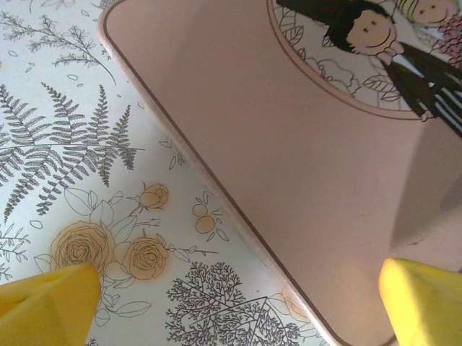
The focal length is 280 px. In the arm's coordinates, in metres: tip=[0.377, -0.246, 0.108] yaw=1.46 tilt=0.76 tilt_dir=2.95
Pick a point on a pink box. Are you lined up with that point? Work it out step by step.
Pink box: at (289, 180)
Spot straight below the gripper: (228, 269)
Gap right in the picture ≈ 0.020 m
Gap up in the picture ≈ 0.035 m
Picture right, in the arm's axes = (cos(yaw), sin(yaw)) = (cos(1.46), sin(1.46)) = (0.111, 0.994)
Picture up, in the arm's axes = (-sin(yaw), cos(yaw)) = (-0.994, 0.111)
Move = gap right · picture right + gap up · picture up = 0.020 · (0.111, 0.994) + 0.035 · (-0.994, 0.111) = (-0.033, 0.024) m
Goal = tip + move = (0.377, -0.246) + (-0.033, 0.024) = (0.344, -0.222) m
Length of the move = √((-0.033)² + 0.024²) = 0.041 m
Lined up (within 0.02 m)? 0.041 ≥ 0.02, so no
